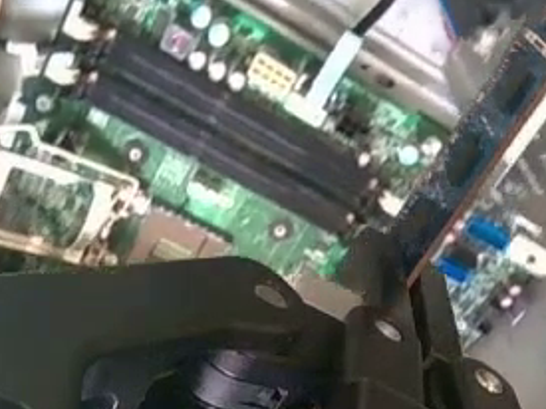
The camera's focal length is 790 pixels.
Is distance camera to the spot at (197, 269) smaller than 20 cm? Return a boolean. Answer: True
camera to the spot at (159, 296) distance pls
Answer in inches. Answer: 4.0 in
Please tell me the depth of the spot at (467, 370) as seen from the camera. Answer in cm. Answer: 11.9 cm
